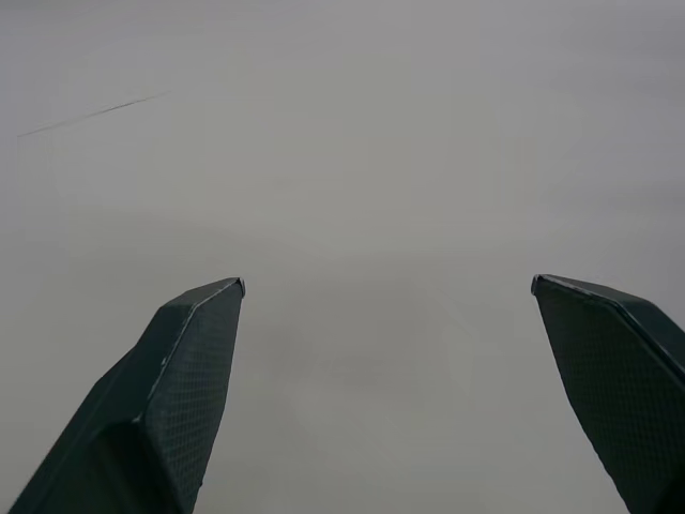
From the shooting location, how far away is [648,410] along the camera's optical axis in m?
0.06

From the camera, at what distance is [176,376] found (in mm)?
63

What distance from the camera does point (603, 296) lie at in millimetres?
74

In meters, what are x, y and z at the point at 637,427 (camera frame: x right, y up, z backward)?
(0.047, -0.027, -0.065)

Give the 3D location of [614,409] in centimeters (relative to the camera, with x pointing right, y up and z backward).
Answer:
(4.6, -2.6, -7.0)

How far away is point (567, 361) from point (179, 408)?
0.07 meters

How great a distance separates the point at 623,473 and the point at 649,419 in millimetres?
13

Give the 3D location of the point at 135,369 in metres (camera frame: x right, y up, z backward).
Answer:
(-0.029, -0.016, -0.060)

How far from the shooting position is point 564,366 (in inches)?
3.41

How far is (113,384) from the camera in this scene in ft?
0.19

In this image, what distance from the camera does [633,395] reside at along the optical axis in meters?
0.07

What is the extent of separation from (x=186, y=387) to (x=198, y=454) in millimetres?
13

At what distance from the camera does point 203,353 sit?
0.07 metres

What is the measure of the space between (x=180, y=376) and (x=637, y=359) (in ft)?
0.23

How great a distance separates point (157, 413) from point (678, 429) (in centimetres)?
7.2

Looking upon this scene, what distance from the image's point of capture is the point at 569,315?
0.08m

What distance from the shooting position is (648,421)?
0.06 m
